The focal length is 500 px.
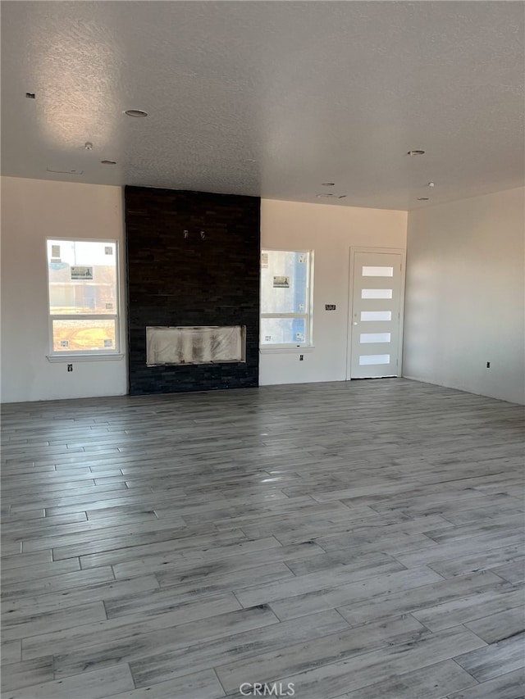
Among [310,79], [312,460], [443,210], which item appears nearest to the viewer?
[310,79]

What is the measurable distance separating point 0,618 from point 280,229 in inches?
246

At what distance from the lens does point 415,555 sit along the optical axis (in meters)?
2.70

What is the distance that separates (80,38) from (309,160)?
9.30 feet

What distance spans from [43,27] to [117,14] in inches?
17.6

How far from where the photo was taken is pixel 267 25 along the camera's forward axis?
2.54 metres

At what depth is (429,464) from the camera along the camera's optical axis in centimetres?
415

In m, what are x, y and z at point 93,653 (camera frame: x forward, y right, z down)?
(1.94, -0.66, 1.18)

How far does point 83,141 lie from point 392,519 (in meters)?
4.09

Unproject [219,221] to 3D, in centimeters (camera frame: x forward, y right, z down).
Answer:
(702, -60, -179)

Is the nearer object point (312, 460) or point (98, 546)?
point (98, 546)

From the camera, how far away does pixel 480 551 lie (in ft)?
8.97

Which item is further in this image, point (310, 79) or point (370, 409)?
point (370, 409)

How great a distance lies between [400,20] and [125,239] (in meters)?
4.86

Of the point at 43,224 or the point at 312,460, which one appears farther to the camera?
the point at 43,224

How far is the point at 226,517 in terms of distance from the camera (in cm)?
313

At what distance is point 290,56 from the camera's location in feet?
9.45

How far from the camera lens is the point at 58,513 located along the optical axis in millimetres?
3146

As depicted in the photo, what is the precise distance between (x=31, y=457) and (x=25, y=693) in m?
2.72

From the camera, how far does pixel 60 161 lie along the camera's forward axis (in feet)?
17.3

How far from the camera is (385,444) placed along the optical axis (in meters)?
4.68

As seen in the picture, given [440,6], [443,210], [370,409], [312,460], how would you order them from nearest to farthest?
[440,6]
[312,460]
[370,409]
[443,210]

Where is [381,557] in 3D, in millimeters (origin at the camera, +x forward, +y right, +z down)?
(2664, 631, 1109)
